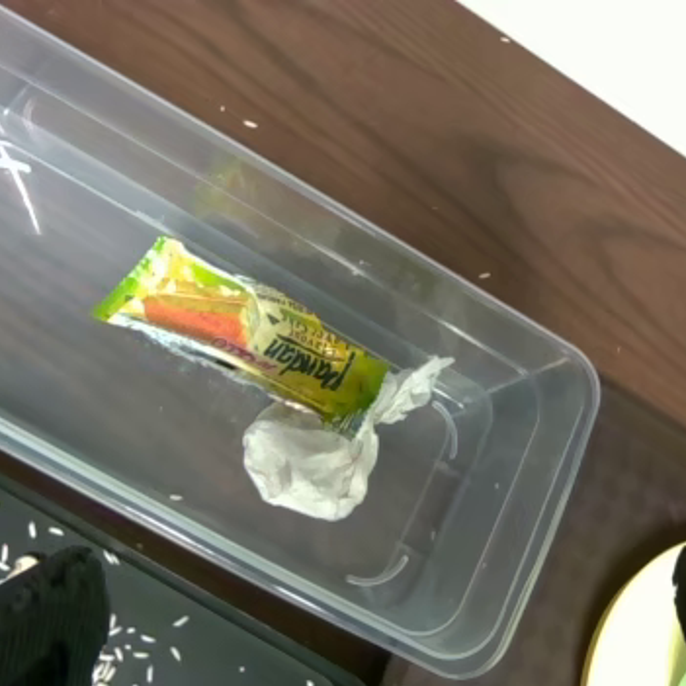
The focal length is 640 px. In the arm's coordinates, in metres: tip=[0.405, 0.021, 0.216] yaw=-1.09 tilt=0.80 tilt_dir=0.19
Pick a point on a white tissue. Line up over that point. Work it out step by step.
White tissue: at (311, 466)
Going straight down, the gripper lands at: (253, 559)
Error right in the image ≈ 0.021 m
Error up in the image ≈ 0.041 m
Image right, in the arm's axes = (cos(yaw), sin(yaw)) = (cos(-1.09), sin(-1.09)) = (0.462, -0.887)
Image up, in the arm's axes = (-sin(yaw), cos(yaw)) = (0.887, 0.462)
Move = error right * image right + error up * image up = 0.021 * (0.462, -0.887) + 0.041 * (0.887, 0.462) = (0.046, 0.000) m
Target = tip + move = (0.405, 0.021) + (0.046, 0.000) = (0.451, 0.021) m
Length of the move = sqrt(0.046^2 + 0.000^2) = 0.046 m
Already lined up (within 0.02 m)? 0.046 >= 0.02, so no
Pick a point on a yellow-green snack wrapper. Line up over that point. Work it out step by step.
Yellow-green snack wrapper: at (241, 325)
Going straight down, the gripper lands at: (253, 559)
Error right in the image ≈ -0.014 m
Error up in the image ≈ 0.105 m
Image right, in the arm's axes = (cos(yaw), sin(yaw)) = (cos(-1.09), sin(-1.09)) = (0.462, -0.887)
Image up, in the arm's axes = (-sin(yaw), cos(yaw)) = (0.887, 0.462)
Move = error right * image right + error up * image up = -0.014 * (0.462, -0.887) + 0.105 * (0.887, 0.462) = (0.087, 0.061) m
Target = tip + move = (0.405, 0.021) + (0.087, 0.061) = (0.492, 0.082) m
Length of the move = sqrt(0.087^2 + 0.061^2) = 0.106 m
Already lined up (within 0.02 m)? 0.106 >= 0.02, so no
